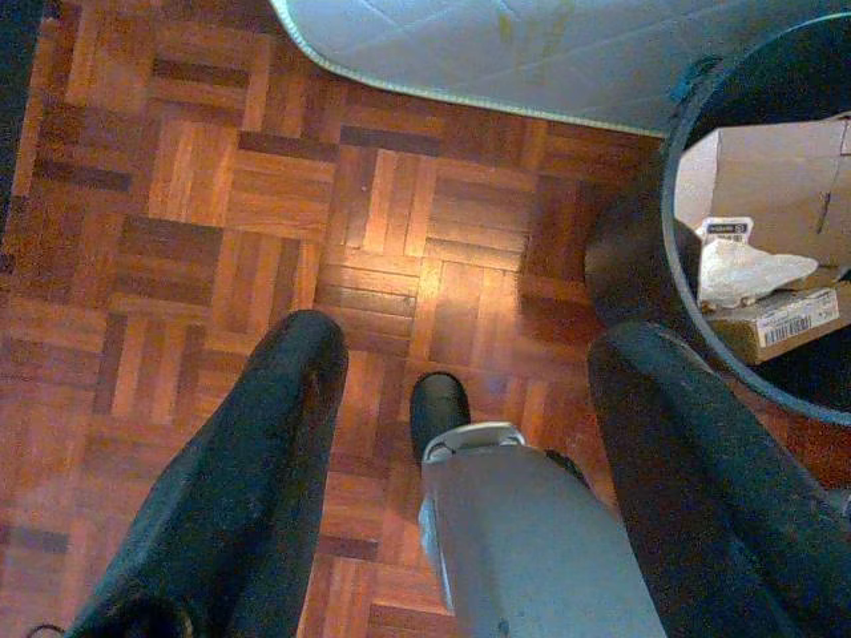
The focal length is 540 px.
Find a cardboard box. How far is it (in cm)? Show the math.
Position in the image: (761, 331)
Opposite edges: (775, 293), (793, 348)
Size in the image = √((793 − 775)² + (348 − 293)²) = 58 px
Real size ≈ 5.6 cm
Depth = focal length × real size ÷ size in the image = 540 × 5.6 ÷ 58 = 52.1 cm
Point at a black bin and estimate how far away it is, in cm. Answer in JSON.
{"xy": [775, 83], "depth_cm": 46.2}
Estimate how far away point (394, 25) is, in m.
0.517
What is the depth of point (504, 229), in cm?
65.8
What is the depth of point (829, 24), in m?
0.402
